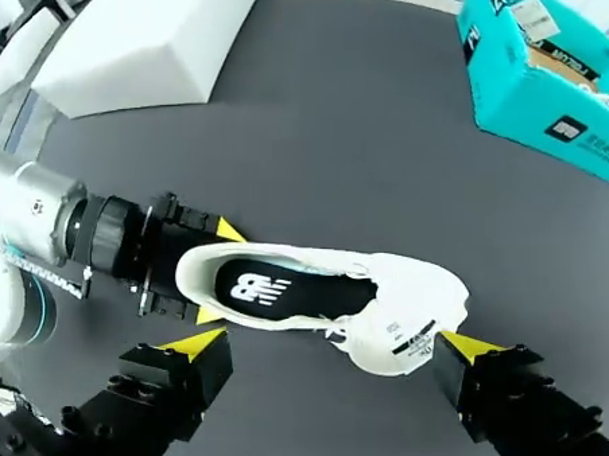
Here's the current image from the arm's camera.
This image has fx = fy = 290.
<question>Looking at this photo, what's the depth of the insole at 286,293? (in millimeters) A rough figure will do. Answer in JSON.</question>
<answer>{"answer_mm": 284}</answer>
<question>Estimate the true distance between the spot at pixel 414,57 and the insole at 286,293. (in millimeters) A rough figure will do. Answer in JSON.</question>
<answer>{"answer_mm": 402}</answer>
<question>Who is nearer to the camera, the spot at pixel 191,39 or the spot at pixel 437,115? Answer in JSON.</question>
<answer>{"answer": "spot at pixel 191,39"}</answer>
<question>How far apart are the spot at pixel 437,115 and the spot at pixel 191,39 in real space, point to point? (in millimeters) A rough figure will do. Answer in JSON.</question>
<answer>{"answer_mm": 350}</answer>
<question>What's the range from the camera to the spot at pixel 433,77? (in millimeters) A rough figure will do. Answer in JSON.</question>
<answer>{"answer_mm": 360}</answer>
<question>How far off is the spot at pixel 433,77 from the spot at pixel 528,61? (in millimeters) A rough figure will do. Answer in JSON.</question>
<answer>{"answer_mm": 181}</answer>
